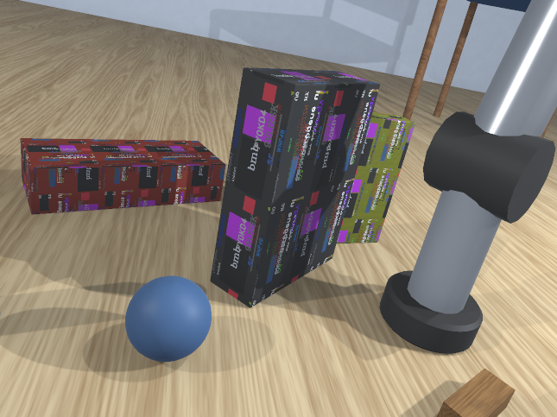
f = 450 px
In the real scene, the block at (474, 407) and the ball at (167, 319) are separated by 251 mm, point to point.
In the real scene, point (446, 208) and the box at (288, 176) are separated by 151 mm, point to point.
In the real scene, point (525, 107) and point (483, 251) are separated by 136 mm, point to point.
